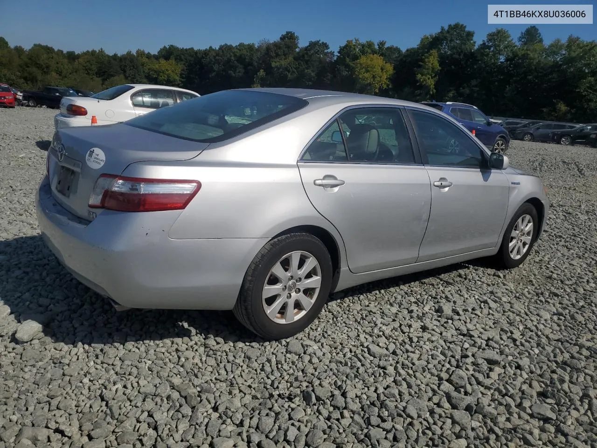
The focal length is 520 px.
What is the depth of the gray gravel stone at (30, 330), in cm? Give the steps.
Edges: (16, 331), (42, 331)
Actual span ~ 16.4 cm
Span in the image = 42 - 16 = 26 px
Distance = focal length * actual span / span in the image = 520 * 16.4 / 26 = 328.0 cm
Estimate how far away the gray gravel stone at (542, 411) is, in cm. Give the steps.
Edges: (531, 411), (555, 413)
Actual span ~ 13.7 cm
Span in the image = sqrt((555 - 531)**2 + (413 - 411)**2) = 24 px
Distance = focal length * actual span / span in the image = 520 * 13.7 / 24 = 296.8 cm
